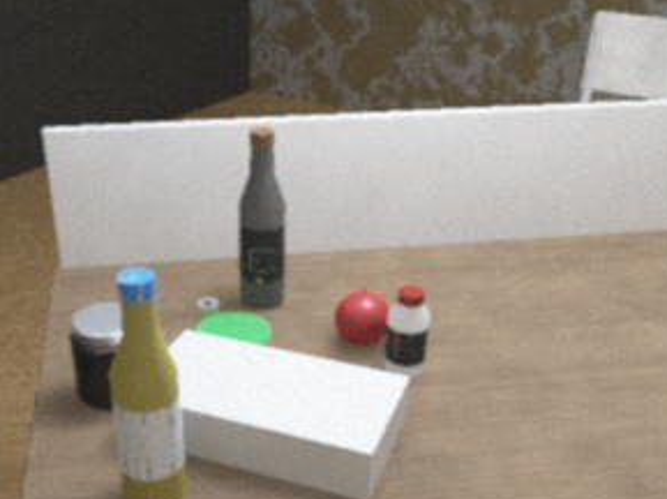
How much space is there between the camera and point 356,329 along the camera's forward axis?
3.321 ft

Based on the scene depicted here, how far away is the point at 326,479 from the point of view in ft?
2.586

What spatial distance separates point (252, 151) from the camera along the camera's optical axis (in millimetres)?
1048

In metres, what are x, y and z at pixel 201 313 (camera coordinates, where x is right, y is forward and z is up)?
(-0.172, 1.096, -0.082)

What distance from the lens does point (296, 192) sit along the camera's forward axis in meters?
1.457

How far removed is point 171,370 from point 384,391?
0.239 metres

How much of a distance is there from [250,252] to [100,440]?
13.12 inches

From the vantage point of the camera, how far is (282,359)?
2.952 ft

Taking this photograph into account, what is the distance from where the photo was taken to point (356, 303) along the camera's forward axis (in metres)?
1.018

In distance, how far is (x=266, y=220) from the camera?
1.064 meters

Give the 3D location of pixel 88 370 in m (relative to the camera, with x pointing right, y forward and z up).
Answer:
(-0.259, 0.870, -0.126)

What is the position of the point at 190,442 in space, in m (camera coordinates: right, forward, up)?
(-0.143, 0.826, -0.192)

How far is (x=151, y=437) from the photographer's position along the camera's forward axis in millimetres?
717

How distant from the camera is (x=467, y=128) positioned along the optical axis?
58.19 inches

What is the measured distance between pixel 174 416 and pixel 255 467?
126 mm
